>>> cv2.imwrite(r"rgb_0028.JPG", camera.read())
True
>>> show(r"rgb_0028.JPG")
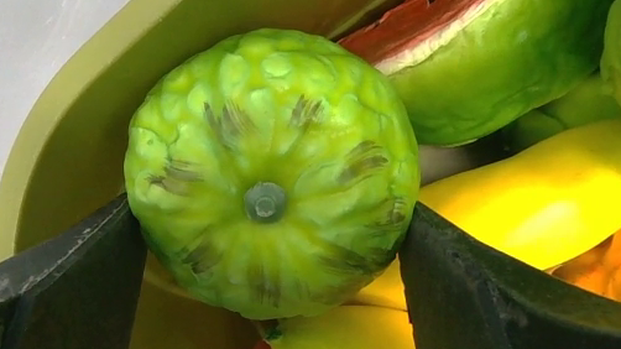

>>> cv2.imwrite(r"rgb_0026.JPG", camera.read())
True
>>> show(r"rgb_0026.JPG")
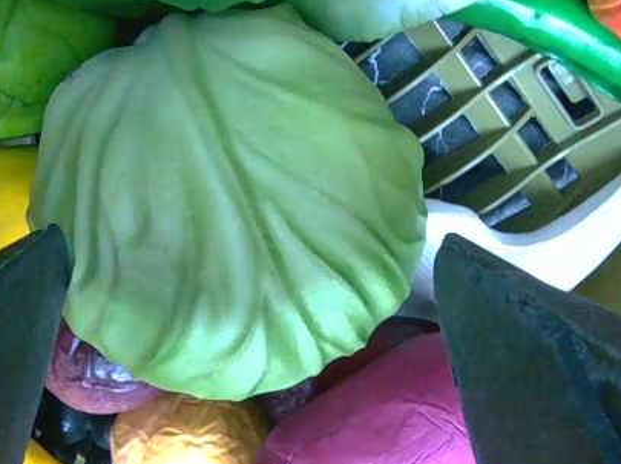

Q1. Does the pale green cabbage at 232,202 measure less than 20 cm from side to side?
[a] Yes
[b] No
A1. [a]

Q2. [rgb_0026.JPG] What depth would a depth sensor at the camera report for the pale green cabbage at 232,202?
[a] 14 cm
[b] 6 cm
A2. [a]

